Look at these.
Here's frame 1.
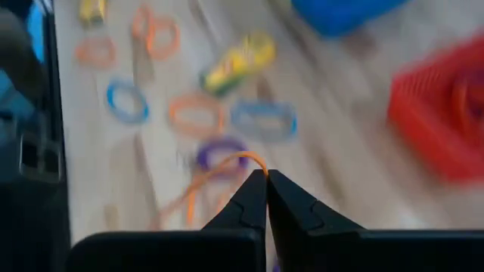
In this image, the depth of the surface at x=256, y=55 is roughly 30 cm.
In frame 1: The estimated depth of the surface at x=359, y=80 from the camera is 28 cm.
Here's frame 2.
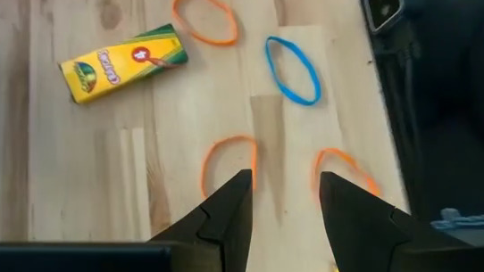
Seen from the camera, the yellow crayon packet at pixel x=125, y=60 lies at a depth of 25 cm.
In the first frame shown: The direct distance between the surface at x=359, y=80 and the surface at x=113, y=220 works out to 31 cm.
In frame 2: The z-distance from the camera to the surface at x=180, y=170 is 25 cm.
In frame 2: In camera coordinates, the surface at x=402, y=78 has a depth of 27 cm.
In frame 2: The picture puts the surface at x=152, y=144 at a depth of 25 cm.
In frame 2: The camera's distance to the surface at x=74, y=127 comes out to 25 cm.
